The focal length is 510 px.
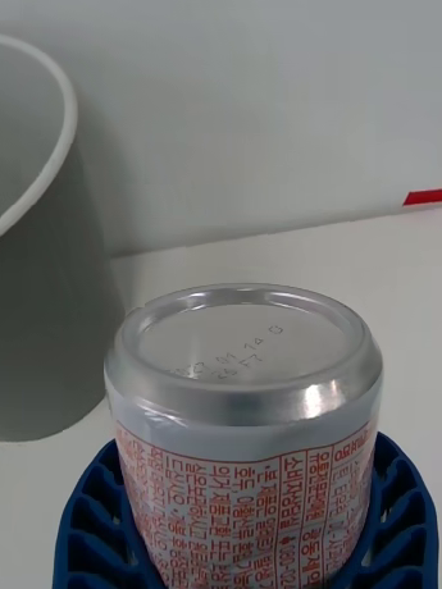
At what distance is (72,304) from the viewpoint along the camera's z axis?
0.302m

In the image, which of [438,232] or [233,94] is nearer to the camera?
[233,94]

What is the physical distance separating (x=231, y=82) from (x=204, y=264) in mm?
169

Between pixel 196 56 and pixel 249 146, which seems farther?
pixel 249 146

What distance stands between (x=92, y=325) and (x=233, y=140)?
7.22 inches

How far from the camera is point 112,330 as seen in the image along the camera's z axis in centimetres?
38.2

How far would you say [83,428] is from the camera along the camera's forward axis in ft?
1.293

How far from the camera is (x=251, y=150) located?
41.3cm

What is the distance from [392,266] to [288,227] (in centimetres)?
10.7

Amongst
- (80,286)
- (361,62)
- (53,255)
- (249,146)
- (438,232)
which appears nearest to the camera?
(53,255)

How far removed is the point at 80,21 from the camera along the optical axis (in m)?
0.305

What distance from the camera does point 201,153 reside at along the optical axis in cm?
40.8

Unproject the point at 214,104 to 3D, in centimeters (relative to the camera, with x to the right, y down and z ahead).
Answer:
(-0.5, -14.2, 36.8)

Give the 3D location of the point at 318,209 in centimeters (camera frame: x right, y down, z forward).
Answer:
(9.5, -8.4, 48.6)

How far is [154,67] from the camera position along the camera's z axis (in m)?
0.337

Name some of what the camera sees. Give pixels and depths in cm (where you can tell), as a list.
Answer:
- gray bin (9, 292): 24.7 cm
- can (245, 421)

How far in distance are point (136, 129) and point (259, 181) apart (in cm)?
12.0

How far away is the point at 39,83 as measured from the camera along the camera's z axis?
0.285 meters
